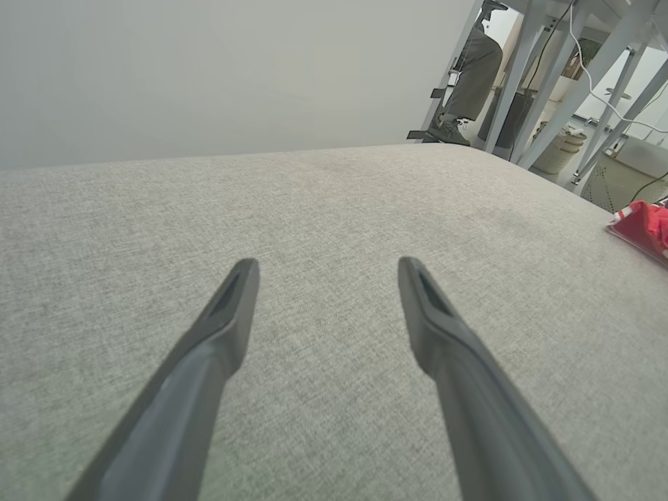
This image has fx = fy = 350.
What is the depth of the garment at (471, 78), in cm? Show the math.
Real size ≈ 32.1 cm
Edge pixels: (456, 117), (488, 37)
Apparent size = sqrt((488 - 456)^2 + (117 - 37)^2) = 86 px
Depth = focal length * real size / apparent size = 350 * 32.1 / 86 = 130.6 cm
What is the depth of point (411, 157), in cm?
41.1
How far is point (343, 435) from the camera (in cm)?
11.2
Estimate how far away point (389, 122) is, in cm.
73.0
